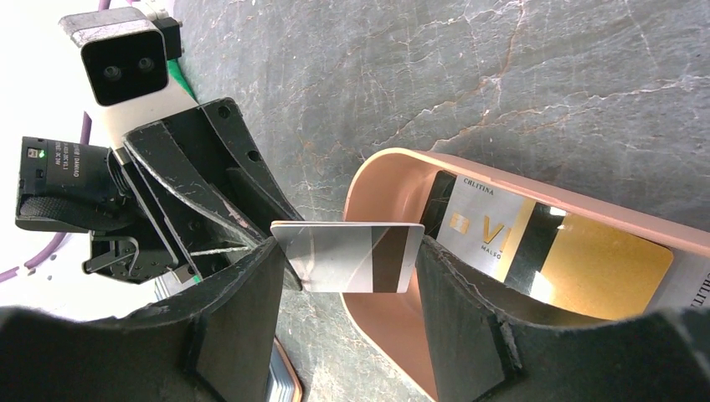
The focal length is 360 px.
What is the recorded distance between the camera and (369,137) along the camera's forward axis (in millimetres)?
255

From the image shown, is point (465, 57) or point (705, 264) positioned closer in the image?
point (705, 264)

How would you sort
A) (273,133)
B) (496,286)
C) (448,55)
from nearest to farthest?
(496,286) → (448,55) → (273,133)

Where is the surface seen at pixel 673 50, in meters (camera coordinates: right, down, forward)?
(0.112, -0.053, 0.125)

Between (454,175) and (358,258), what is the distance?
0.267 ft

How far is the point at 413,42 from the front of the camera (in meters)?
0.222

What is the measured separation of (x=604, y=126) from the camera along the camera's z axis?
0.141m

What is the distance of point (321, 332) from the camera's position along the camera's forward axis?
306mm

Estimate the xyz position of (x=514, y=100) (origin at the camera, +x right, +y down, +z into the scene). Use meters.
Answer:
(0.076, -0.048, 0.171)

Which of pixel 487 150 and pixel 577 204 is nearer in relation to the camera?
pixel 577 204

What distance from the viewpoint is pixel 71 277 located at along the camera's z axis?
1.093ft

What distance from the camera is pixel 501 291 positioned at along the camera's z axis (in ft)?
0.288

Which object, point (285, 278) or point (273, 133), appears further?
point (273, 133)

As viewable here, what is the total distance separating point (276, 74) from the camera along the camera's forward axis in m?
0.369

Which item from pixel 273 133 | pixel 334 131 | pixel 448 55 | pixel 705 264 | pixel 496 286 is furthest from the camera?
pixel 273 133

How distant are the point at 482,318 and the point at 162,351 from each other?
0.058 metres

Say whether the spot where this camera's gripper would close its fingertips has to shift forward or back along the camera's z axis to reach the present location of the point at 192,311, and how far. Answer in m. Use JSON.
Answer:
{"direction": "back", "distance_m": 0.077}

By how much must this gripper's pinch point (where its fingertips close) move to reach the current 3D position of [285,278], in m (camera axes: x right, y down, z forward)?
(-0.027, 0.015, 0.001)

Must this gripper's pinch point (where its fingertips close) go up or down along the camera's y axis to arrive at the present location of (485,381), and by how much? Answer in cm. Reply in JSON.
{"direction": "down", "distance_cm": 1.9}

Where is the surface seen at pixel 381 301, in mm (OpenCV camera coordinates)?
(17, 59, 215)

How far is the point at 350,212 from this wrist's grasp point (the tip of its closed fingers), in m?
0.055

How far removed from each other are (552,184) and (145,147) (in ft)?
0.660

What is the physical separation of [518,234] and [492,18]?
0.108m

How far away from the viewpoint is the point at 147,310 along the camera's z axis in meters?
0.075

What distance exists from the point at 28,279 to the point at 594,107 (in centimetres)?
44.1

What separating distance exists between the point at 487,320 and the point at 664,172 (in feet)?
0.351

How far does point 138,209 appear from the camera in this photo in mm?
284
